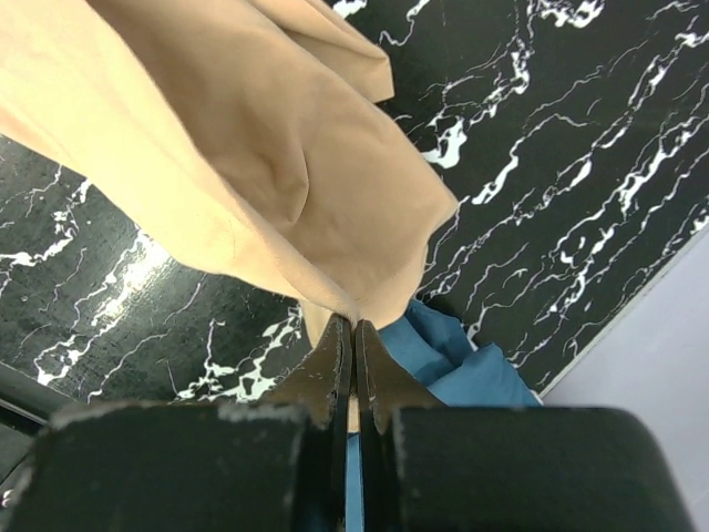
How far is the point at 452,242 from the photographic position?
14.68 inches

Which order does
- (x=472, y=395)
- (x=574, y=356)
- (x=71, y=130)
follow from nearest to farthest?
(x=71, y=130) → (x=472, y=395) → (x=574, y=356)

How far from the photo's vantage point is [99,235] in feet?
1.01

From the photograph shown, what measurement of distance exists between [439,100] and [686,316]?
347mm

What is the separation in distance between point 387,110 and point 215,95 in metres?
0.12

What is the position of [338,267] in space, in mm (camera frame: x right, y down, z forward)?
(-14, -2, 307)

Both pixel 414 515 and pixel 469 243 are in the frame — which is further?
pixel 469 243

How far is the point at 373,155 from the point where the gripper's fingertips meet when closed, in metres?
0.17

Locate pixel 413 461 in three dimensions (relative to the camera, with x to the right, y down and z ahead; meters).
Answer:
(0.004, 0.014, 0.032)

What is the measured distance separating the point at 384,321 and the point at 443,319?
7.0 cm

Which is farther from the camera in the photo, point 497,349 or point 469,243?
point 469,243

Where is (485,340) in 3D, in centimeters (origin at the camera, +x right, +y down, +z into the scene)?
(12.1, 6.7, 41.4)

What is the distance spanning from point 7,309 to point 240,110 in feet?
0.73

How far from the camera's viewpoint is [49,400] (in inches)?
13.41

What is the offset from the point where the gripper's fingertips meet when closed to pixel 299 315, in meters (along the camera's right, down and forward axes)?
(-0.048, 0.018, 0.213)

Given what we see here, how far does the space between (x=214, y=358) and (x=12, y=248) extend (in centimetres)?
16.1

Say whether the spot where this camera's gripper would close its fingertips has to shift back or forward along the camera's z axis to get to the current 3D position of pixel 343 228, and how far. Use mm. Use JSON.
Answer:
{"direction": "forward", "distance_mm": 161}

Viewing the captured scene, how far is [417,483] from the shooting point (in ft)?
0.10

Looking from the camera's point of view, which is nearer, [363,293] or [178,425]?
[178,425]

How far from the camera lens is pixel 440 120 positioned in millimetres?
337

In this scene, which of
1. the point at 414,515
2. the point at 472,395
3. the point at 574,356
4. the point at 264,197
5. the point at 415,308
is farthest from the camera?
the point at 574,356

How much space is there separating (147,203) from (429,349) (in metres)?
0.22

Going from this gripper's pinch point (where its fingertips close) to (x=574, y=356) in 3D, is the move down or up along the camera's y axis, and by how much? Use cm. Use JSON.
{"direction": "down", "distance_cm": 6.9}

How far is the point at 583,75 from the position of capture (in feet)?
1.16

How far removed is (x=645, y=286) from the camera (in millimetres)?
439

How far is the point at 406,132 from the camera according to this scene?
0.33 metres

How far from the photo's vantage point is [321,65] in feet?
0.86
